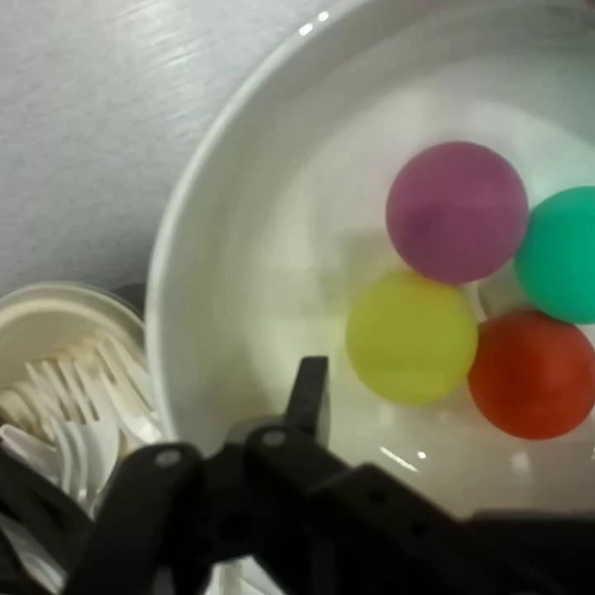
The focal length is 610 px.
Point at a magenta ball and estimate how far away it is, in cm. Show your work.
Position in the image: (456, 211)
Edges: (387, 213), (528, 213)
Span in pixels = 528 - 387 = 141 px
Physical span ≈ 3.9 cm
Distance from the camera = focal length · physical span / span in pixels = 610 · 3.9 / 141 = 16.9 cm
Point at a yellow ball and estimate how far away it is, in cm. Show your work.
Position in the image: (412, 323)
Edges: (348, 316), (472, 362)
Span in pixels = √((472 - 348)² + (362 - 316)²) = 132 px
Physical span ≈ 3.9 cm
Distance from the camera = focal length · physical span / span in pixels = 610 · 3.9 / 132 = 18.0 cm
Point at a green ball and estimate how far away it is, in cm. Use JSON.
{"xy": [588, 254], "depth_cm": 16.1}
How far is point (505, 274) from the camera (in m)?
0.184
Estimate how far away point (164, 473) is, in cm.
10.4
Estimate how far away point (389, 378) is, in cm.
17.8
